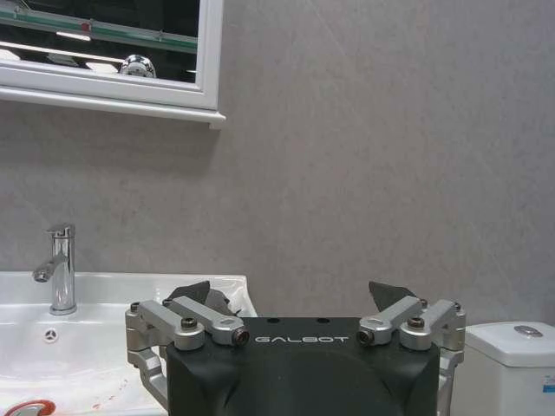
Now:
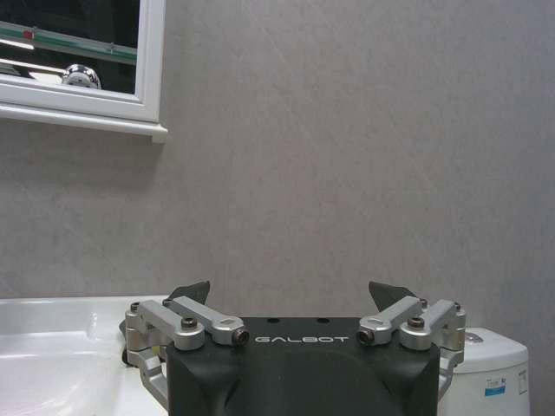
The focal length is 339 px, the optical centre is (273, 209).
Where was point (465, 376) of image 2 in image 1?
[520, 371]
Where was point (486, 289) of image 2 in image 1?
[548, 282]
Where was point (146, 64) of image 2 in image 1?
[205, 53]
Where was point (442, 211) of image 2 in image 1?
[501, 199]
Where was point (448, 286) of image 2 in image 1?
[505, 277]
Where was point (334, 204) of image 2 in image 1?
[385, 190]
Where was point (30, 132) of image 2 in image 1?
[102, 121]
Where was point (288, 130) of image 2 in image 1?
[340, 115]
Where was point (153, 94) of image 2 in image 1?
[212, 82]
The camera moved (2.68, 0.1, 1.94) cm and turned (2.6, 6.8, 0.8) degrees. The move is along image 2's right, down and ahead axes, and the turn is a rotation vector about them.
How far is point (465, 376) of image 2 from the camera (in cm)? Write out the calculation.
Match in image 1: (520, 371)
Lens distortion: small
Without the rotation = (520, 371) rotated by (-2.6, -6.8, -0.8) degrees = (470, 374)
Shift in x = 470 - 465 = 5 px, too small to triangulate
Depth: about 90.1 cm
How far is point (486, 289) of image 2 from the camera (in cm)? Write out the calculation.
Match in image 1: (548, 282)
Lens distortion: small
Without the rotation = (548, 282) rotated by (-2.6, -6.8, -0.8) degrees = (490, 288)
Shift in x = 490 - 486 = 4 px, too small to triangulate
Depth: about 115.7 cm
